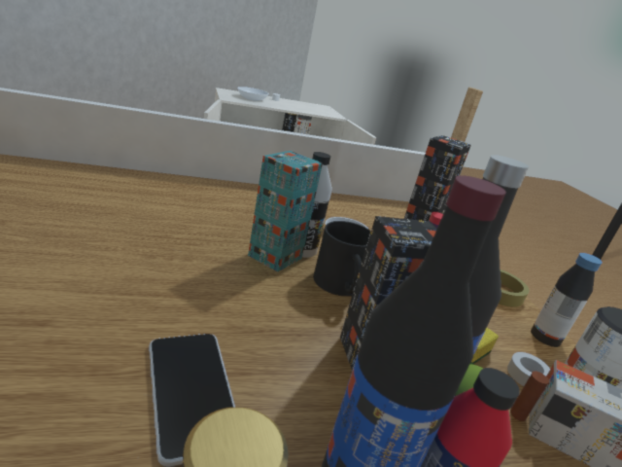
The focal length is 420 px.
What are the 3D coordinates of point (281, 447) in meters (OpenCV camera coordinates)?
(-0.019, 0.138, 0.271)

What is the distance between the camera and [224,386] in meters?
0.45

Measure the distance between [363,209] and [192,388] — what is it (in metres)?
0.67

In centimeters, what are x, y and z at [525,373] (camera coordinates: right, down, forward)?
(28.3, 18.4, 55.2)

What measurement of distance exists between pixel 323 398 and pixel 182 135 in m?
0.69

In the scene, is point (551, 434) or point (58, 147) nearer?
point (551, 434)

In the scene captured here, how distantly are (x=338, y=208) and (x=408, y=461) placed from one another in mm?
714

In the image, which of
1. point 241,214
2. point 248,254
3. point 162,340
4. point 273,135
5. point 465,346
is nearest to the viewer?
point 465,346

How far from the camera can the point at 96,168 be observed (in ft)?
2.99

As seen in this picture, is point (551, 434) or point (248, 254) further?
point (248, 254)

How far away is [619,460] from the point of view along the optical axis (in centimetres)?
44.3

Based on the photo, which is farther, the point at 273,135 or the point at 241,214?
the point at 273,135

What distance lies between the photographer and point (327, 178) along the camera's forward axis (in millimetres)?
699

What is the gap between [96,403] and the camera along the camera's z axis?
409mm

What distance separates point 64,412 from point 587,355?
620mm

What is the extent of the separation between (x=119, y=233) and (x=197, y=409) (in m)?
0.39

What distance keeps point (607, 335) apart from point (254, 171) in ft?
2.48

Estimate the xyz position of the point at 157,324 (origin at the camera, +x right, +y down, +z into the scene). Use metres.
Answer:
(-0.191, 0.114, 0.523)

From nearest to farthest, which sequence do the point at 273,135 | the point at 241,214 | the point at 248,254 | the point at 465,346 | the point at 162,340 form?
1. the point at 465,346
2. the point at 162,340
3. the point at 248,254
4. the point at 241,214
5. the point at 273,135

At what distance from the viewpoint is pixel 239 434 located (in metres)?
0.27

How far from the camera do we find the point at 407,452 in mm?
305

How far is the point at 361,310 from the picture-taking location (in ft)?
1.66

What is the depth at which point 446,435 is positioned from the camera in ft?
1.08
